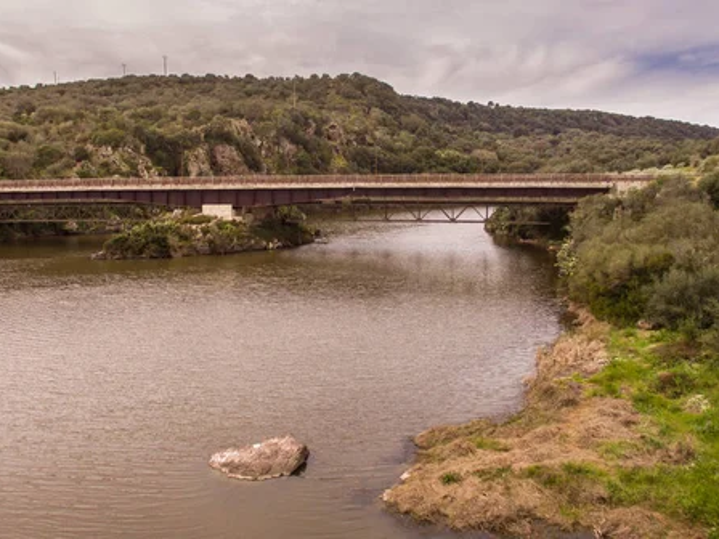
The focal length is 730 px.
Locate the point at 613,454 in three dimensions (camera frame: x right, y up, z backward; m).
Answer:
(7.65, -5.59, -22.26)

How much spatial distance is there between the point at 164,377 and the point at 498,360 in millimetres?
16331

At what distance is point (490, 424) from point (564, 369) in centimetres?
754

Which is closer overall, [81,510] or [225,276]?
[81,510]

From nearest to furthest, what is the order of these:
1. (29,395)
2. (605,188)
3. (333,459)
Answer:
(333,459) → (29,395) → (605,188)

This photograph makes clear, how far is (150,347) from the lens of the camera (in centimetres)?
3915

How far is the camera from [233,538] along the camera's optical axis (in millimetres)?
19444

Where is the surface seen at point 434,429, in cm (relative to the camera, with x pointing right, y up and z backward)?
(269, -578, -2639)

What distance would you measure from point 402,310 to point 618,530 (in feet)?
104

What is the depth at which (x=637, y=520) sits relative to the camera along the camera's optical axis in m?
18.9

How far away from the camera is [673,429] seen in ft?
78.7

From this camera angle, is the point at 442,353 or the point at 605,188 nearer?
the point at 442,353

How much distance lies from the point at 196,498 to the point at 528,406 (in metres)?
13.4

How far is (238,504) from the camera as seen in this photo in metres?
21.2

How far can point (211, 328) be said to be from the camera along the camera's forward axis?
1733 inches

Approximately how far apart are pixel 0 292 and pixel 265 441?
41.2m

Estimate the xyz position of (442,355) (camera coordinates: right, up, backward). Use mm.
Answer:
(4207, -4392, -37326)

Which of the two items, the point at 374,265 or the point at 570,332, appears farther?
the point at 374,265

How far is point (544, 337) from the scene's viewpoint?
1639 inches

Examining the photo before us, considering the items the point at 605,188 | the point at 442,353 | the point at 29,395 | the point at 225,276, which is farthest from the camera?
the point at 605,188

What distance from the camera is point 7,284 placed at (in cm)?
6054

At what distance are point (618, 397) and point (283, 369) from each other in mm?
15031

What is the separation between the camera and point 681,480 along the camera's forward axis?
2058 cm
